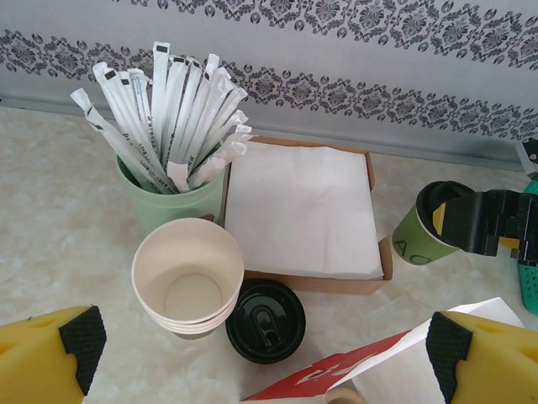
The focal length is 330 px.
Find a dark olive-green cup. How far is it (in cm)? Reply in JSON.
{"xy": [414, 242], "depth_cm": 41.8}
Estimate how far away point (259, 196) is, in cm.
44.6
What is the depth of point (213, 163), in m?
0.254
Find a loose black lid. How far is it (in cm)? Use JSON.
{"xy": [266, 320], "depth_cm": 38.5}
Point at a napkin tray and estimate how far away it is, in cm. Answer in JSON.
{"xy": [303, 206], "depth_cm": 44.7}
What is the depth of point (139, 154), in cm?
32.6
